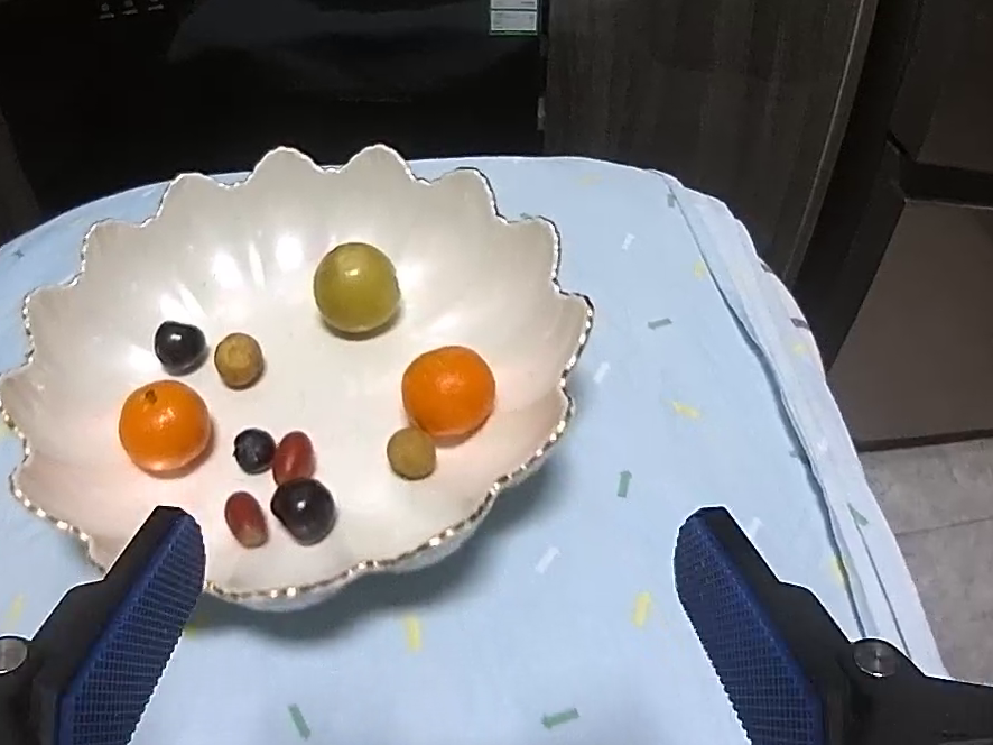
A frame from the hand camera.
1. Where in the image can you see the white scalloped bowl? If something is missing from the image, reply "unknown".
(x=453, y=242)
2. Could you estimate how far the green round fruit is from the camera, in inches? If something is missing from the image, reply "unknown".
14.0
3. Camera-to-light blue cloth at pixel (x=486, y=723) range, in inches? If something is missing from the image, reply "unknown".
9.1
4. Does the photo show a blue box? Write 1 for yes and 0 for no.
0
